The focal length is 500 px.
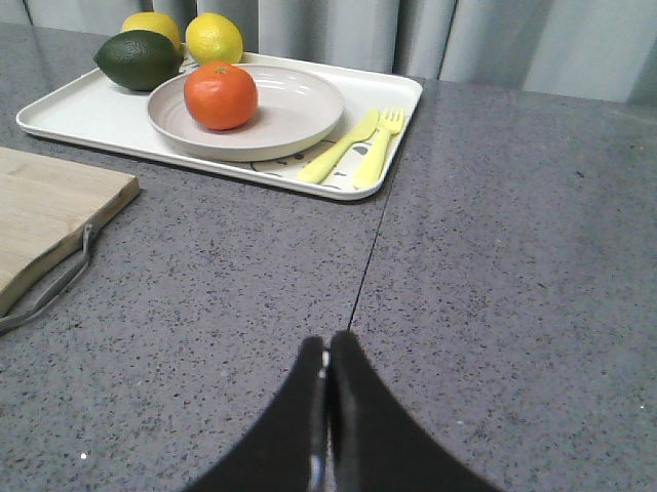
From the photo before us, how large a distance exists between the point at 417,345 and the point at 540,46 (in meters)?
0.480

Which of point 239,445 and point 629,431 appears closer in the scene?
point 239,445

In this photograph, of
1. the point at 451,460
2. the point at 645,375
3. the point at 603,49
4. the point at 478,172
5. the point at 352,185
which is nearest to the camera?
the point at 451,460

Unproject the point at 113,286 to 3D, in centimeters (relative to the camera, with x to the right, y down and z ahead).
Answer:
(-14.5, 3.6, 34.8)

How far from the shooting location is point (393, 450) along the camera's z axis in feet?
0.228

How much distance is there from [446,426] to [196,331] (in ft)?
0.523

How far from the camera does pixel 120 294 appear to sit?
34.2 centimetres

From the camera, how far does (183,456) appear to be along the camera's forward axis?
25.8cm

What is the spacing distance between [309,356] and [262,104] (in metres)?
0.506

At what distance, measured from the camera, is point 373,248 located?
1.282 ft

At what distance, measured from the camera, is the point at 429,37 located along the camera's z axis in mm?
633

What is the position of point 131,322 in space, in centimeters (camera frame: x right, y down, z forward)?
(-12.4, 5.6, 32.5)

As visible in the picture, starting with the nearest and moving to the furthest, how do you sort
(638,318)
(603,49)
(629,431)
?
(629,431) → (638,318) → (603,49)

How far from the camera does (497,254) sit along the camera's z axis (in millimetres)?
390

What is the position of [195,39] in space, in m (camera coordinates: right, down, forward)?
(-0.152, -0.228, 0.595)

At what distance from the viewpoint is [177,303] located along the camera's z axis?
0.338m

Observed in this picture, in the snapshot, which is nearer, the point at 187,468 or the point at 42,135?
the point at 187,468

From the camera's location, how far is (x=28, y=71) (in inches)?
24.63

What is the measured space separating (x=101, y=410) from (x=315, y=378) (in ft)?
0.759

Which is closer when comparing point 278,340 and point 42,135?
point 278,340

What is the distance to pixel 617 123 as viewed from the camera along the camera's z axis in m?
0.574

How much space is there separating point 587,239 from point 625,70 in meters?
0.315

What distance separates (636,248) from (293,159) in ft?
0.981
